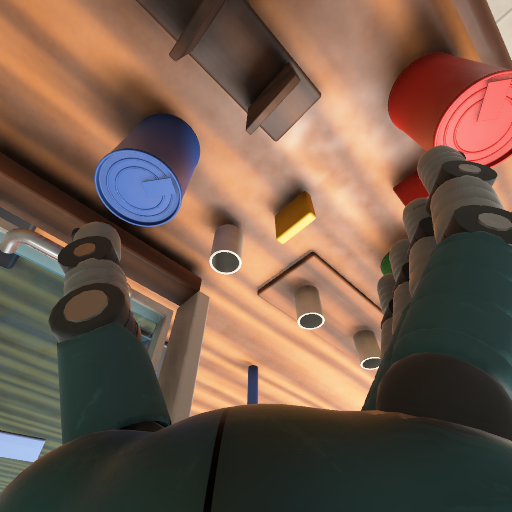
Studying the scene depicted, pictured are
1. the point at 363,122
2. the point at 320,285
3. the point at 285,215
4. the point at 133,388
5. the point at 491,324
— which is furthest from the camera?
the point at 320,285

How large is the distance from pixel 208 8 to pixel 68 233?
267 mm

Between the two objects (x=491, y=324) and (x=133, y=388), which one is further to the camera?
(x=133, y=388)

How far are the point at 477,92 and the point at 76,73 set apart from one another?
32.3 cm

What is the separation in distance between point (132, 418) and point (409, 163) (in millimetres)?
349

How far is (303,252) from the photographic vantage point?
40.4 cm

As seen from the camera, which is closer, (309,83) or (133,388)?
(133,388)

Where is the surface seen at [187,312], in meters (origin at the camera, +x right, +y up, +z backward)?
(-0.087, -0.071, -0.376)

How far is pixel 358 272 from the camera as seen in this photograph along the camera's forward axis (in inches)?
16.79

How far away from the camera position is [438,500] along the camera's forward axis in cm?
2.9

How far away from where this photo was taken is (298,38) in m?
0.25

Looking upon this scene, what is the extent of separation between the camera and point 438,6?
0.790 feet

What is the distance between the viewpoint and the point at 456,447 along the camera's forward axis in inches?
1.31

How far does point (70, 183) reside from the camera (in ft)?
1.12

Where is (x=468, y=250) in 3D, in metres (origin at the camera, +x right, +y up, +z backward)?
(0.046, 0.001, -0.064)

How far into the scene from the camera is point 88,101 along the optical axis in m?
0.29

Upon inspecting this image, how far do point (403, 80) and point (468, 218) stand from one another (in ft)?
0.82

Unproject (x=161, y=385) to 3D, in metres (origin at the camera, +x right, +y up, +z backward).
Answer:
(-0.101, -0.138, -0.318)

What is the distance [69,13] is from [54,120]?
0.10 metres

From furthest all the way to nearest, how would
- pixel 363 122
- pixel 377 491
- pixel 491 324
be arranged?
pixel 363 122, pixel 491 324, pixel 377 491

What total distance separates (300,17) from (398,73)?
10.1 centimetres

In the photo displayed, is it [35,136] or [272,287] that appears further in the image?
[272,287]

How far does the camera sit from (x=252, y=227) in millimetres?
378
